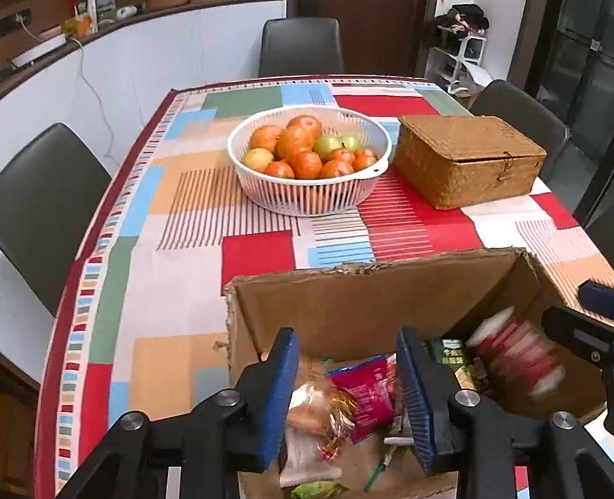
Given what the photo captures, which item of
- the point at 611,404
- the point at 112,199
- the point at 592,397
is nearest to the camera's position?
the point at 611,404

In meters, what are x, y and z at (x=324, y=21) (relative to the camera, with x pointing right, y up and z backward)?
(0.050, 1.100, -1.322)

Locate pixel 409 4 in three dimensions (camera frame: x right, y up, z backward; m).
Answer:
(0.655, 1.729, -1.764)

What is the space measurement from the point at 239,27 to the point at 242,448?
1.886 metres

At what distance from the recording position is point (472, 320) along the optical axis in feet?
0.971

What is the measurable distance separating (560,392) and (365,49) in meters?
2.419

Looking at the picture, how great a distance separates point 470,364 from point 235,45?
6.016 feet

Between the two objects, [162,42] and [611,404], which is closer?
[611,404]

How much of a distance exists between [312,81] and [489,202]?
67.7cm

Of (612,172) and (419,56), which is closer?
(612,172)

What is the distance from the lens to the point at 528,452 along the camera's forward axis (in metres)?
0.055

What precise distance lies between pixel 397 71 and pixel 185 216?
89.89 inches

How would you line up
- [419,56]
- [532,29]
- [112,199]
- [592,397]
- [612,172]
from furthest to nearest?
[419,56] > [532,29] > [612,172] > [112,199] > [592,397]

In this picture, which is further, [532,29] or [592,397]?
[532,29]

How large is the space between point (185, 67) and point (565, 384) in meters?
1.994

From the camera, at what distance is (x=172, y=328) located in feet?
1.167

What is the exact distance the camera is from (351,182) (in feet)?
1.428

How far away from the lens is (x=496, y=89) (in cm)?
75.6

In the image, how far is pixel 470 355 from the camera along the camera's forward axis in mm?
284

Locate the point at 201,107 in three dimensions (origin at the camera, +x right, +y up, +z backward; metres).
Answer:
(-0.294, 0.381, -0.805)

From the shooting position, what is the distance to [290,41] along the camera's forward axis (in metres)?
1.336

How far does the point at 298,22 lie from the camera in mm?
1313

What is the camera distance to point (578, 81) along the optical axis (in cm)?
104.3
